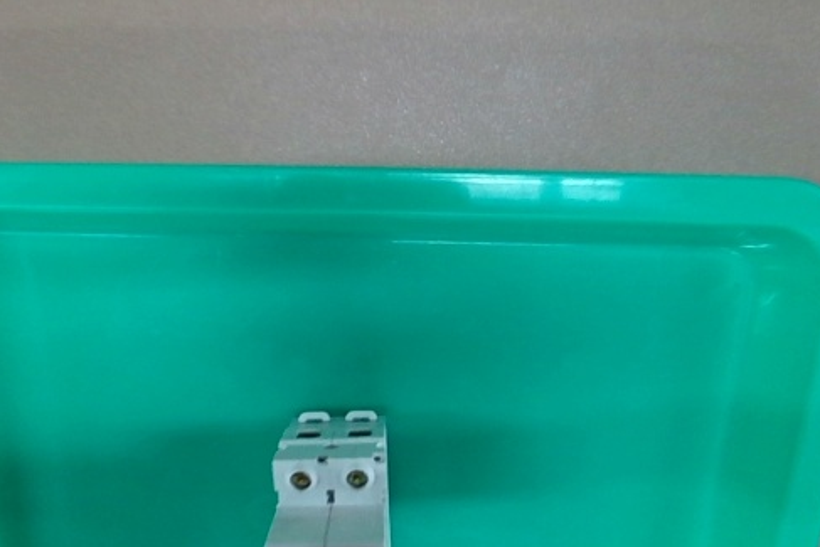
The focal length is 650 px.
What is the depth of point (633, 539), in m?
0.25
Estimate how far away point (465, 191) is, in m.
0.19
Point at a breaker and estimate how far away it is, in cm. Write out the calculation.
Pixel: (330, 527)
Endpoints: (265, 543), (390, 539)
Size in pixels = sqrt((390 - 265)^2 + (543 - 539)^2) = 125 px
True size: about 3.6 cm
Depth = focal length * true size / size in pixels = 650 * 3.6 / 125 = 18.7 cm
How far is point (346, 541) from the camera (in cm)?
18.7
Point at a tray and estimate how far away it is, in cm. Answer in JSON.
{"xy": [672, 364], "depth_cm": 23.3}
